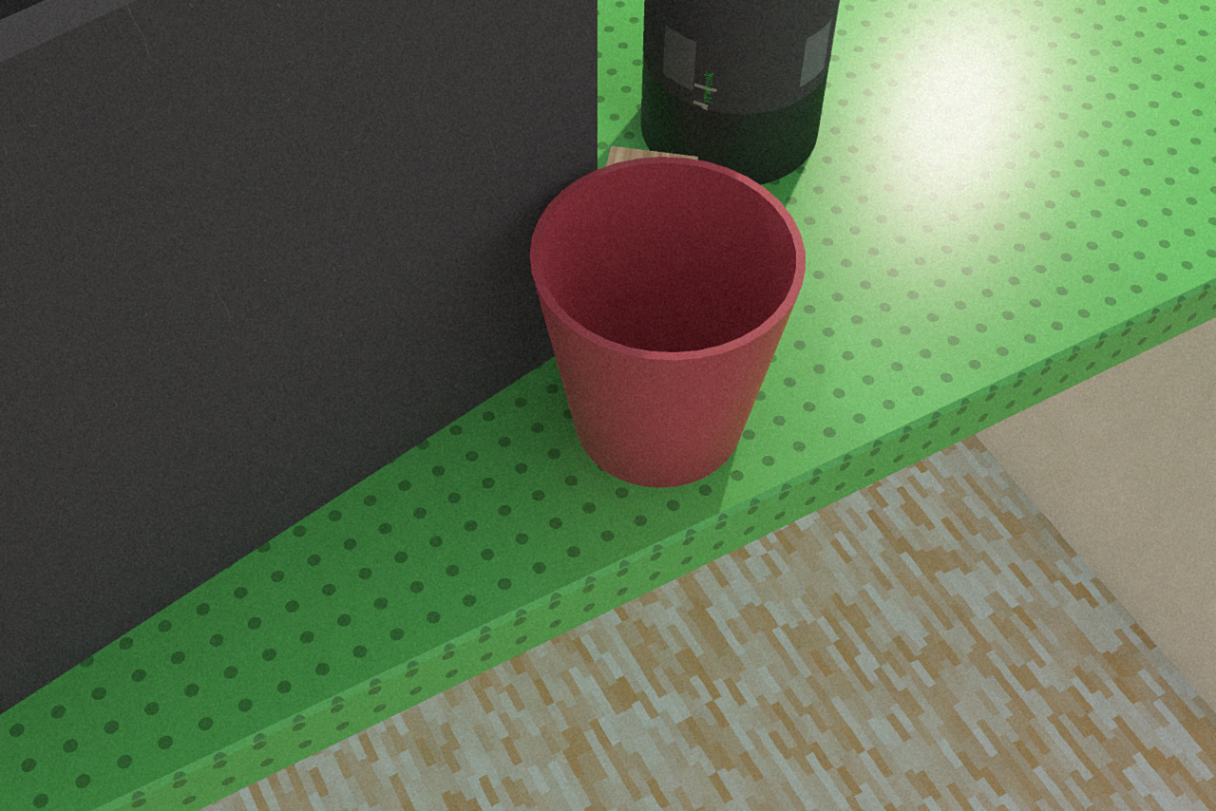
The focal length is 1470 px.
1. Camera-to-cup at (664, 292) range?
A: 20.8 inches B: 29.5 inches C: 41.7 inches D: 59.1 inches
A
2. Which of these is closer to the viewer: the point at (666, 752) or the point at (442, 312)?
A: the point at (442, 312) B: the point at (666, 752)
A
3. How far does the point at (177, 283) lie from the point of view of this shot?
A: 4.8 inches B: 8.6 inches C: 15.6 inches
C
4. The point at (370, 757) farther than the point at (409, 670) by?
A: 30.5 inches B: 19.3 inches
A
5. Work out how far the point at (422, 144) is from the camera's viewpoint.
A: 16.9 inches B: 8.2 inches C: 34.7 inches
A
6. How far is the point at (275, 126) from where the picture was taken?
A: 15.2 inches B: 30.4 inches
A
